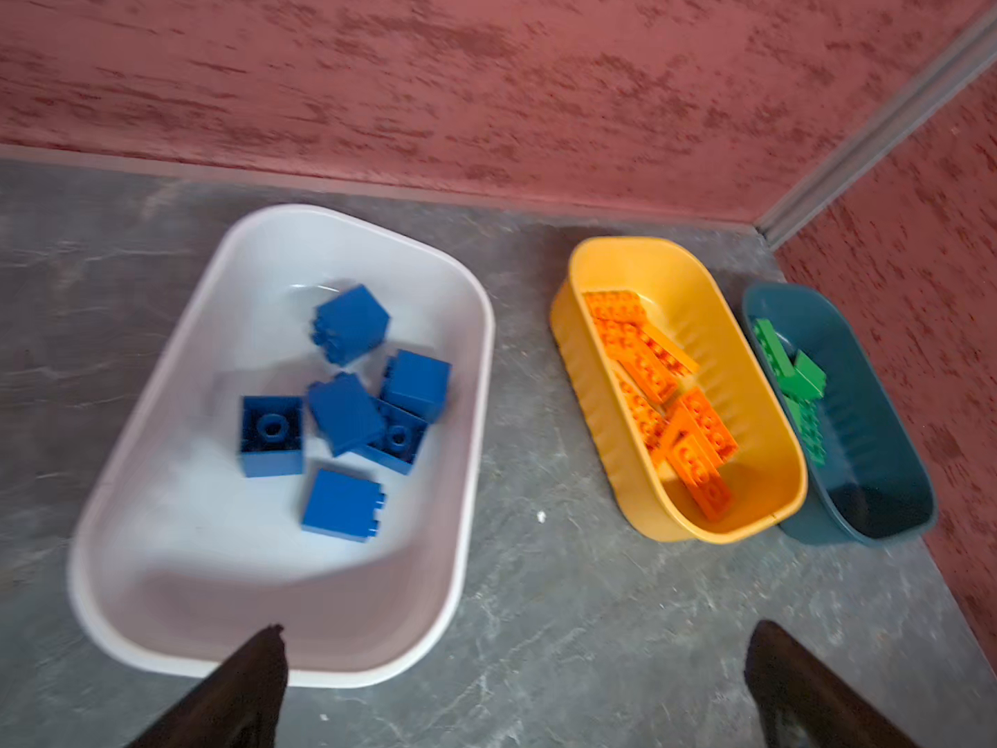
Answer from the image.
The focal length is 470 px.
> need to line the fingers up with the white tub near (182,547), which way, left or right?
left
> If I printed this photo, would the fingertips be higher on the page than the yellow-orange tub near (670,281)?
no
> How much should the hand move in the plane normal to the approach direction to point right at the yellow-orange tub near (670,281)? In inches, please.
6.2 right; 1.4 down
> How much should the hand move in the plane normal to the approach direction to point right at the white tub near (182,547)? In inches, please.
7.0 left; 3.8 down
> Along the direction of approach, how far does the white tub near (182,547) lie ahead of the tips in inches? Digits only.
5.0
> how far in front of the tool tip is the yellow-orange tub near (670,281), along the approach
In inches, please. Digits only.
15.5
